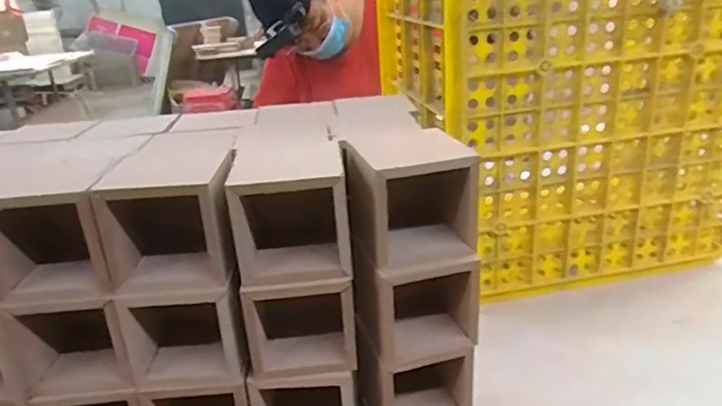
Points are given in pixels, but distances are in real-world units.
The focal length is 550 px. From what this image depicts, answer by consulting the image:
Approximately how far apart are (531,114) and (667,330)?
294mm

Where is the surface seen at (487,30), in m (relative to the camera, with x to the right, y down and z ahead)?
(0.133, -0.181, 0.572)

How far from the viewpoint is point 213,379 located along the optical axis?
0.317 meters

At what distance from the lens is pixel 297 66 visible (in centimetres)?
129.3

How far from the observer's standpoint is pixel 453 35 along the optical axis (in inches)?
22.19

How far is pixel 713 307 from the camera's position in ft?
2.130

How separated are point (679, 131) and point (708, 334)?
23.7 centimetres

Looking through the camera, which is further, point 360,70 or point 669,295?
point 360,70

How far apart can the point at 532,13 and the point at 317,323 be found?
1.349 feet

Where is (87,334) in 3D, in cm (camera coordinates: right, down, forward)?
(-18.8, 9.0, 37.5)

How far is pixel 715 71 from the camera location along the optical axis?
0.635 m

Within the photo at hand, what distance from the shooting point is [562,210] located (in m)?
0.667

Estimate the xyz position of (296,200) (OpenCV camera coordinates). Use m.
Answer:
(-0.040, -0.001, 0.338)

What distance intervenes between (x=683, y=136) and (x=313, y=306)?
536 mm

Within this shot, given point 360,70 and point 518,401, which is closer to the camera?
point 518,401

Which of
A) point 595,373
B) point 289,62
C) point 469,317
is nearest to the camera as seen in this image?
point 469,317

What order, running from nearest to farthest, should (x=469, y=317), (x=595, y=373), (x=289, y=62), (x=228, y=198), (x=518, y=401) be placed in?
1. (x=228, y=198)
2. (x=469, y=317)
3. (x=518, y=401)
4. (x=595, y=373)
5. (x=289, y=62)

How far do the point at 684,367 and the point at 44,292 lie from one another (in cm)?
59.2

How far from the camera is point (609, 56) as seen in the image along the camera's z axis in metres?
0.605

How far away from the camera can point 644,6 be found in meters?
0.592

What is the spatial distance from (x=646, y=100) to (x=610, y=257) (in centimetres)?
20.3

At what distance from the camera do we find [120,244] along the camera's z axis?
0.294 metres
